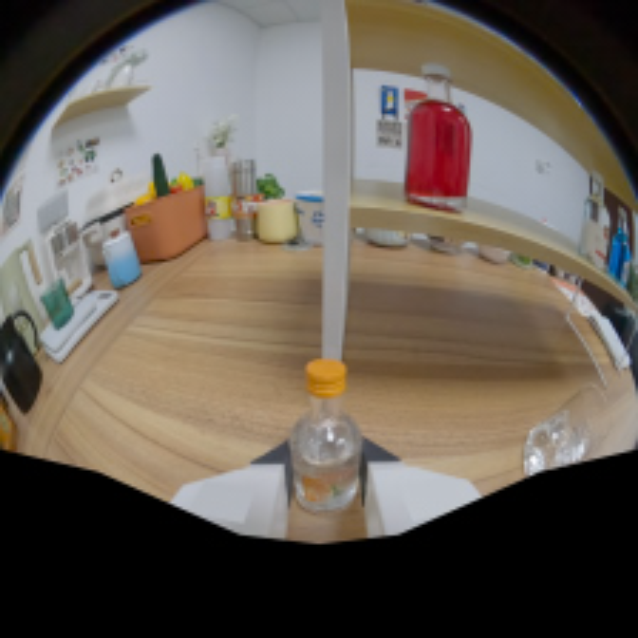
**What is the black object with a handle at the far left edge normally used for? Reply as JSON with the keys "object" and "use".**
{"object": "black jug or kettle with a handle", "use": "holding and pouring liquids"}

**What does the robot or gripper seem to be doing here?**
It seems to be picking up or putting down a small bottle.

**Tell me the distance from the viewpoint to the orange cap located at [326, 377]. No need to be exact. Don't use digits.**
Ninety-eight millimetres

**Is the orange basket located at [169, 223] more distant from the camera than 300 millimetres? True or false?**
True

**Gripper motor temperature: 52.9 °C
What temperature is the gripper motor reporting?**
52.9 °C

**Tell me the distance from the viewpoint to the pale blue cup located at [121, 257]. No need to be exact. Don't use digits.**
Three hundred sixty-two millimetres

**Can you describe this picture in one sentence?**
A gripper is at a small clear bottle on a wooden surface, with a shelf holding a bottle of red liquid and various kitchen items around the edges.

